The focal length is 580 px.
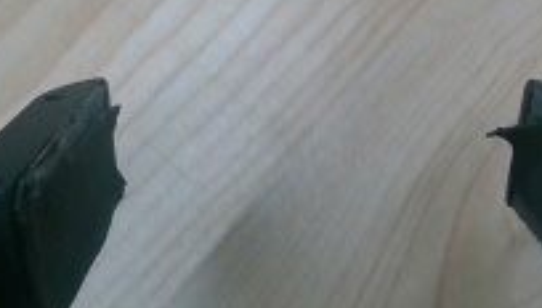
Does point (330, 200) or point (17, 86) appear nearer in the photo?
point (330, 200)

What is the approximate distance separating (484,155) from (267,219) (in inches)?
1.89

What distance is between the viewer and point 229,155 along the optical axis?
0.132m

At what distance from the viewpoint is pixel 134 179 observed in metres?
0.135

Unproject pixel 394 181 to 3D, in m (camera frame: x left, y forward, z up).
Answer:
(-0.026, 0.123, -0.006)

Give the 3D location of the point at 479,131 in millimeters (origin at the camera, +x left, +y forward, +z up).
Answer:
(-44, 122, 5)

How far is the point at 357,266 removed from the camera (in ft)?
0.391

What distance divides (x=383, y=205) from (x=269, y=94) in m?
0.037

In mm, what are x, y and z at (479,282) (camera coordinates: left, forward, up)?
(-41, 114, -25)

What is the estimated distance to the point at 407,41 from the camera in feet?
0.430

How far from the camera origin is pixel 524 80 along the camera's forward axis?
12.3 centimetres

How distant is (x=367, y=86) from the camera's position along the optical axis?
5.12 inches

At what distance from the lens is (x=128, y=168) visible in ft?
0.447

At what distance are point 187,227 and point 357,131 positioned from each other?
0.142 feet

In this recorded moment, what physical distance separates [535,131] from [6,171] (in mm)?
80

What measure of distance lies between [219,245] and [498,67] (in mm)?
72

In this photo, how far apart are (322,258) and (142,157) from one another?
1.91 inches

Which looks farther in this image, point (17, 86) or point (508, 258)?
point (17, 86)

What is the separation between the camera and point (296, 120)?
13.1 cm

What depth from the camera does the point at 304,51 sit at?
13.6 cm

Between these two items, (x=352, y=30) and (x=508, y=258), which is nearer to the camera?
(x=508, y=258)
